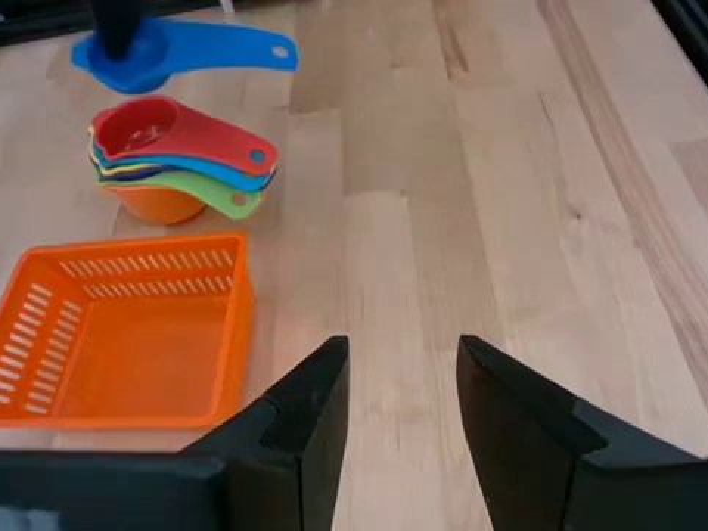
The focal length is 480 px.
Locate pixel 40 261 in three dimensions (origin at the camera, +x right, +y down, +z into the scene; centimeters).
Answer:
(-20.2, -0.2, 30.7)

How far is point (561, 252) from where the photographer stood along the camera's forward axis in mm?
307

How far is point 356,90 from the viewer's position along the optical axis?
0.426 m

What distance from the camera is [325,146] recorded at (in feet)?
1.293

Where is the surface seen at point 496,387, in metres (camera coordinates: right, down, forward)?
(0.024, 0.021, 0.081)

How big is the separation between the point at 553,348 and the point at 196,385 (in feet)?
0.710

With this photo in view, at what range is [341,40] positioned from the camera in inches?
18.50

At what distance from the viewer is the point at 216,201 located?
0.313m

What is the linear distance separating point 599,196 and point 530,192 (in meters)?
0.045

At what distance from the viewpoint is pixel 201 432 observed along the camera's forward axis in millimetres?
281

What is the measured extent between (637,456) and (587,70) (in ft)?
1.362

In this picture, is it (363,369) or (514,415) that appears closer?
(514,415)

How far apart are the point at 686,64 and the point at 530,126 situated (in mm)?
141

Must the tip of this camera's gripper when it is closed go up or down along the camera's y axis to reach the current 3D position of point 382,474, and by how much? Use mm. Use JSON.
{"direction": "down", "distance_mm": 92}

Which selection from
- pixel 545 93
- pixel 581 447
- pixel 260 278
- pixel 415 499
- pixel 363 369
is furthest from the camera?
pixel 545 93

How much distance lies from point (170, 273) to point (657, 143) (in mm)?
352

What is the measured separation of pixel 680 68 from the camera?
37.8cm

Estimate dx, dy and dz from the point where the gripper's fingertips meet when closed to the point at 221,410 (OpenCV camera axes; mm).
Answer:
(-78, 54, 133)

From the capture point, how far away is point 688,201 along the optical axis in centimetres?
31.1

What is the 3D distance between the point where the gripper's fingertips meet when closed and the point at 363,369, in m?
0.183

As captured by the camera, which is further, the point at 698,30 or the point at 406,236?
the point at 698,30

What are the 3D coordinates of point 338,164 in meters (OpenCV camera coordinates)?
(-0.012, -0.080, 0.380)

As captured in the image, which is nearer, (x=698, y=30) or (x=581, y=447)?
(x=581, y=447)

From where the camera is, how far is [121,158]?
0.320 metres

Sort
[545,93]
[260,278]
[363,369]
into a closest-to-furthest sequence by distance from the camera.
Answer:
1. [363,369]
2. [260,278]
3. [545,93]

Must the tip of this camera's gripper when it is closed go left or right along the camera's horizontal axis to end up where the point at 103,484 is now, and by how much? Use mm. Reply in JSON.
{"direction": "left", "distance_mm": 30}

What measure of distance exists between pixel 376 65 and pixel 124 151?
0.233 m
